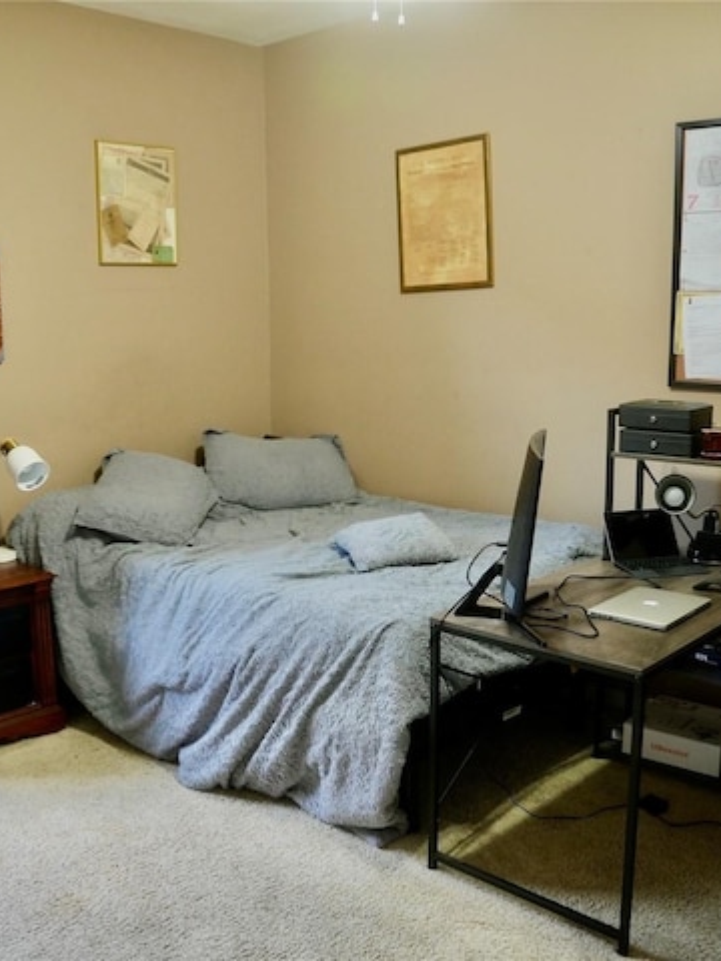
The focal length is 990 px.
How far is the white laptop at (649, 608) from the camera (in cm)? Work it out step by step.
Opposite edges: (587, 612), (710, 599)
True size ~ 30.3 cm
Apparent size = sqrt((710 - 587)**2 + (612 - 599)**2) = 124 px
Distance = focal length * true size / apparent size = 990 * 30.3 / 124 = 241.9 cm
